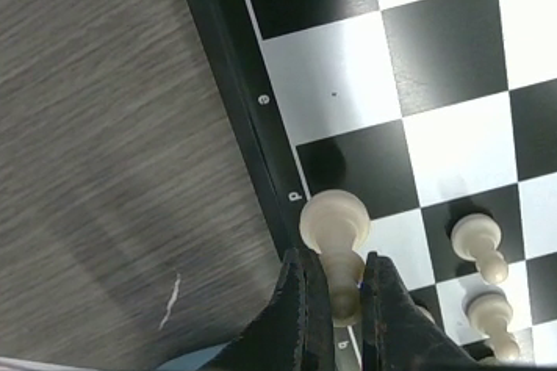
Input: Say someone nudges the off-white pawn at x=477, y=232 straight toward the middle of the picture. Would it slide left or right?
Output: left
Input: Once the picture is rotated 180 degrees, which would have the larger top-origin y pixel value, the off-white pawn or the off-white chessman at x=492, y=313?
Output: the off-white pawn
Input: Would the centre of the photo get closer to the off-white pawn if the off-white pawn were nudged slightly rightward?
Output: no
